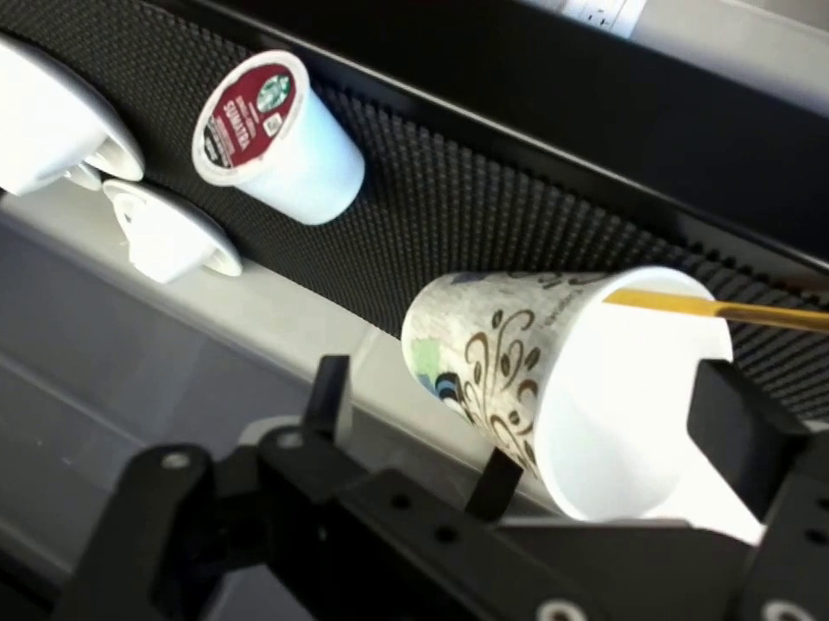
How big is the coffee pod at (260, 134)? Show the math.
Physical size ≈ 6.1 cm
Endpoints: (224, 78), (319, 224)
Apparent size = √((319 − 224)² + (224 − 78)²) = 174 px
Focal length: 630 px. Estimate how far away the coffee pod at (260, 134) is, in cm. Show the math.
Depth = focal length × physical size ÷ apparent size = 630 × 6.1 ÷ 174 = 22.1 cm
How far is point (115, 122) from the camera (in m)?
0.350
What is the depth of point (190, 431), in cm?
50.6
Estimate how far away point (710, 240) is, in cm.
19.8
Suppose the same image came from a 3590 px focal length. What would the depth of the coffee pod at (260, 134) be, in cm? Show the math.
Depth = focal length × physical size ÷ apparent size = 3590 × 6.1 ÷ 174 = 125.9 cm
